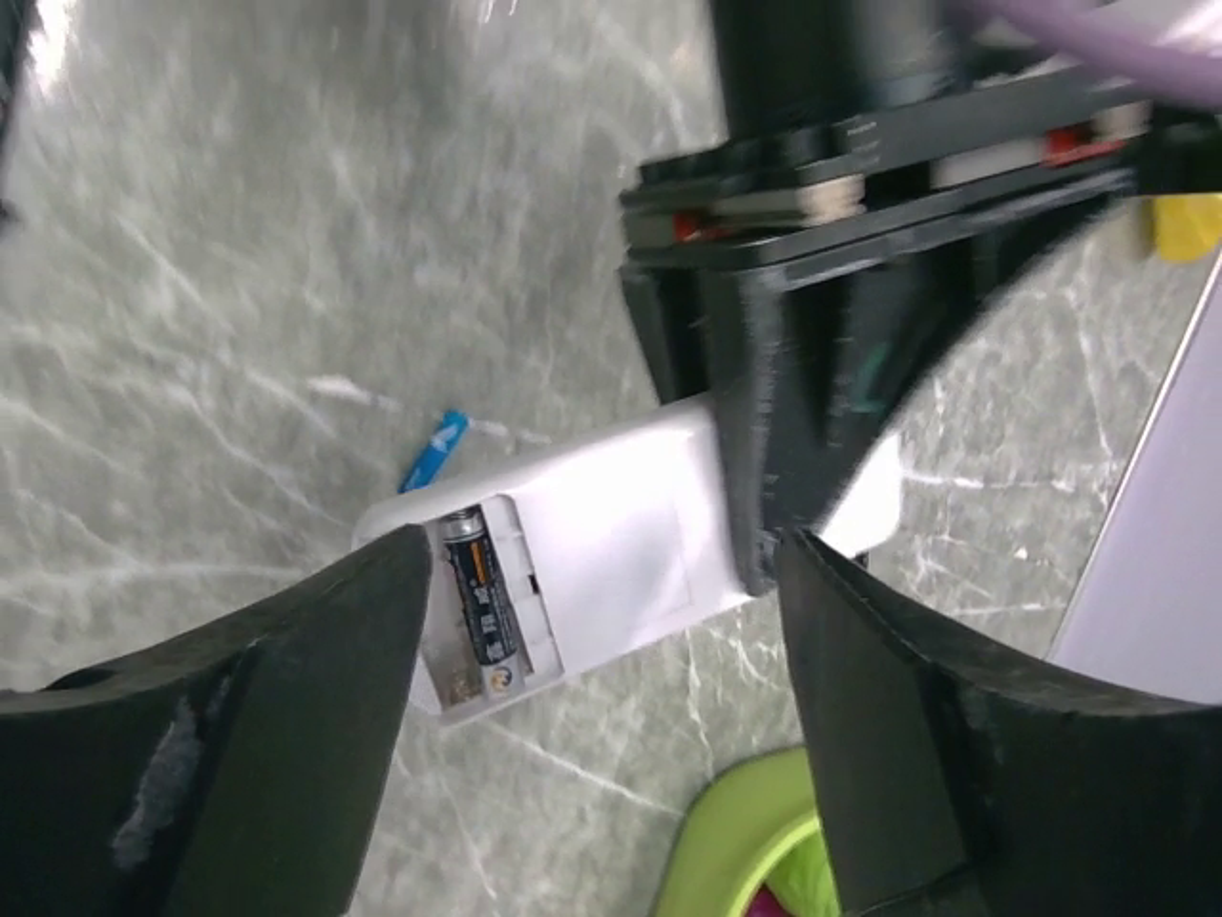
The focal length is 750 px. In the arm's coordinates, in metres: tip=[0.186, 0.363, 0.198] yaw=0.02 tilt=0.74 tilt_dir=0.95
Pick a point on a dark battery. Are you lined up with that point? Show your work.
Dark battery: at (464, 530)
Going straight down, the gripper lands at: (565, 519)
Offset right in the picture: about -0.021 m
Offset up in the picture: about 0.000 m
Picture right, in the arm's axes = (cos(yaw), sin(yaw)) = (cos(0.02), sin(0.02)) = (1.000, 0.020)
Picture up, in the arm's axes = (-sin(yaw), cos(yaw)) = (-0.020, 1.000)
Move = offset right * picture right + offset up * picture up = -0.021 * (1.000, 0.020) + 0.000 * (-0.020, 1.000) = (-0.021, 0.000) m
New position = tip + move = (0.186, 0.363) + (-0.021, 0.000) = (0.165, 0.363) m
Distance to move = sqrt((-0.021)^2 + 0.000^2) = 0.021 m
Lined up (within 0.02 m)? 0.021 >= 0.02, so no
